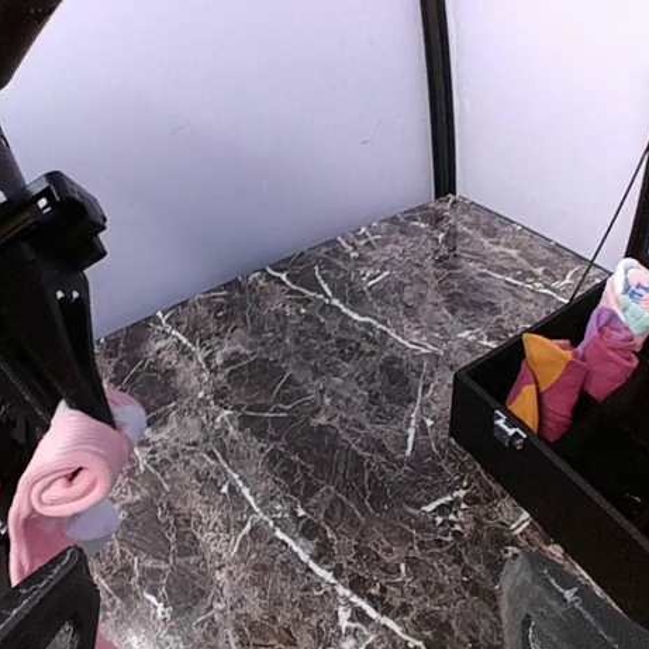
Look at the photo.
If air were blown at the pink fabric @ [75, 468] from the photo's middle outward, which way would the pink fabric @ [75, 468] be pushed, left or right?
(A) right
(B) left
(B) left
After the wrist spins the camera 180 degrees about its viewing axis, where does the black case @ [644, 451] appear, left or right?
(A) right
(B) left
(B) left
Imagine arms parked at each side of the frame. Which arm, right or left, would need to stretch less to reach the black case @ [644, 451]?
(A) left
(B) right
(B) right
